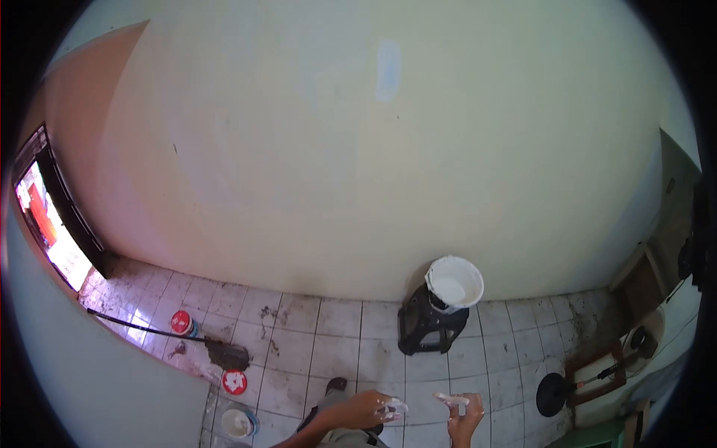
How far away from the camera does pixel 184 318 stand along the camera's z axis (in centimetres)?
122.2

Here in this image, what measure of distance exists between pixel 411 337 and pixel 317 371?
634mm

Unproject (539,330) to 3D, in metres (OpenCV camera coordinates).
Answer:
(1.496, 0.809, 1.323)

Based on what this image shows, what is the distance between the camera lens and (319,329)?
1479mm

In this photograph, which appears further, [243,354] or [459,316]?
[243,354]

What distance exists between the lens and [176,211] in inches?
44.14

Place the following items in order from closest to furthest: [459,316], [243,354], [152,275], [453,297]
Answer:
1. [453,297]
2. [459,316]
3. [243,354]
4. [152,275]

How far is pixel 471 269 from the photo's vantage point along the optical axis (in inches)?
41.55

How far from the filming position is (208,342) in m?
1.270

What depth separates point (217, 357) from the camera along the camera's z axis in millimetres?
1218

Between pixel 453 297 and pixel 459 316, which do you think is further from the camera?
pixel 459 316

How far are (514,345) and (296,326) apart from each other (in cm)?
164.8

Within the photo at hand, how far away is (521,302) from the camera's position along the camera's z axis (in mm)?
1580

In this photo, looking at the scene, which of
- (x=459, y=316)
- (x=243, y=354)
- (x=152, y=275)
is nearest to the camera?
(x=459, y=316)

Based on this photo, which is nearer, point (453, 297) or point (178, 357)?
point (453, 297)

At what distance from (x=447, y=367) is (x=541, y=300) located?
115.2 cm

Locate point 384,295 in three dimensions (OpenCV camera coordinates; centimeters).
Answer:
(18.0, 43.2, 153.6)

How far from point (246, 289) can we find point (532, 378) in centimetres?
234.0

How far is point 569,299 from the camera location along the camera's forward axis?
54.31 inches

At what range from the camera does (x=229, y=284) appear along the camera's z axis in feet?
5.529

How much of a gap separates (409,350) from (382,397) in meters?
1.146

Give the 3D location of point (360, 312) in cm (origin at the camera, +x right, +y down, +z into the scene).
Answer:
(1.1, 57.1, 157.2)

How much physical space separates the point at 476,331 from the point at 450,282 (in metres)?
0.790
